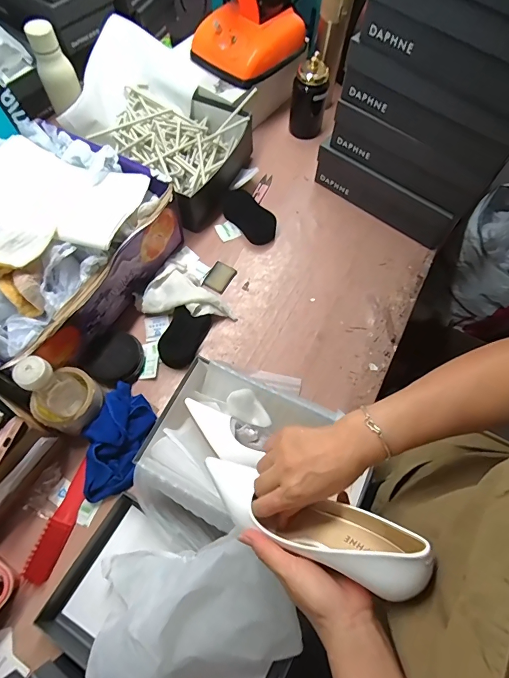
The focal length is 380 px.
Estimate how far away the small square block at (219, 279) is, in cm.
74.0
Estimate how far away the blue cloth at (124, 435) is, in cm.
58.4
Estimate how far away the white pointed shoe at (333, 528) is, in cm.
37.8
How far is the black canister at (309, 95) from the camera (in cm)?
84.1
